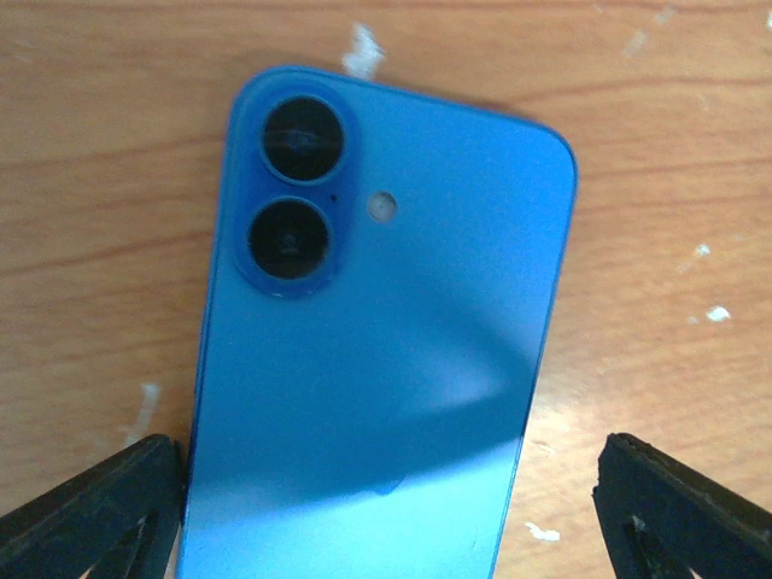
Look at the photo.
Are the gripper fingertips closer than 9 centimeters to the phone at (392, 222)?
Yes
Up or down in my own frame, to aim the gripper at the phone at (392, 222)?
Up
